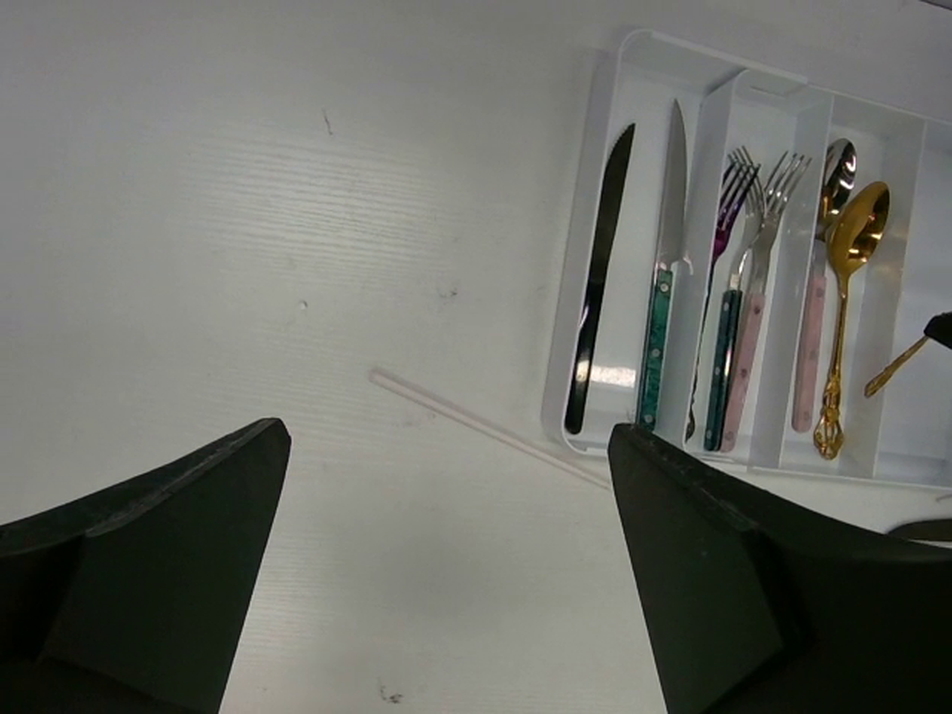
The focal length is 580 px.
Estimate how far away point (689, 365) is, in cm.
38.3
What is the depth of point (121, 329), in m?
0.348
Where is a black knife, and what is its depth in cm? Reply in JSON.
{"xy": [616, 170], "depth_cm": 39.6}
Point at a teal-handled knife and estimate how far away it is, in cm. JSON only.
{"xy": [676, 162], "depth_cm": 40.4}
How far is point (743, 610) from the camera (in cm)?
7.9
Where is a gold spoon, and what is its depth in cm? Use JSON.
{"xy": [854, 237], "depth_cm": 41.5}
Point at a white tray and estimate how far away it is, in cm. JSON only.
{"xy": [765, 110], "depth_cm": 41.2}
